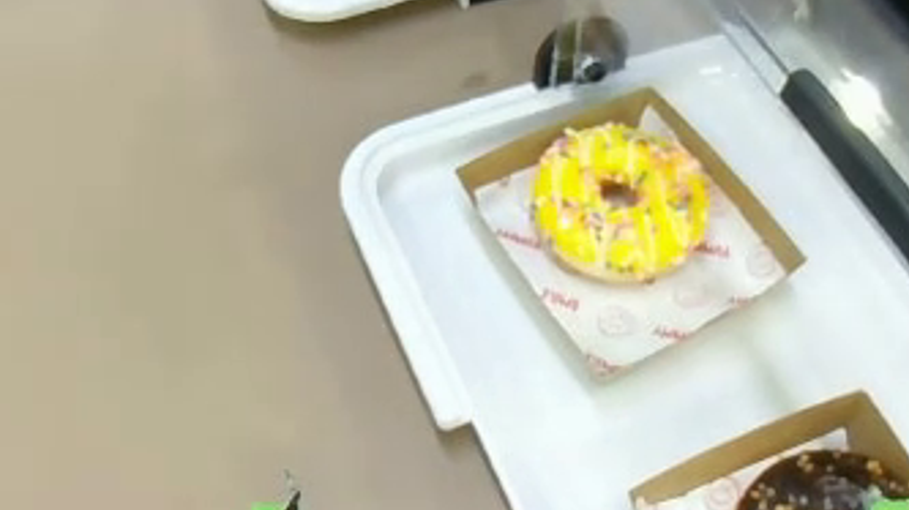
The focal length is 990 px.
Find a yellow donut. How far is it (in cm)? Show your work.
Position in the image: (621, 195)
Edges: (533, 203), (705, 203)
Apparent size = 705 − 533 = 172 px
Real size ≈ 9.0 cm
Distance = focal length × real size / apparent size = 990 × 9.0 / 172 = 51.8 cm
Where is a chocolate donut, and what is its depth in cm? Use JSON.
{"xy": [809, 489], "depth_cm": 42.1}
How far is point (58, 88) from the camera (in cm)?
58.0
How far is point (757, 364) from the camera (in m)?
0.488
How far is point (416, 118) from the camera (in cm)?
53.9
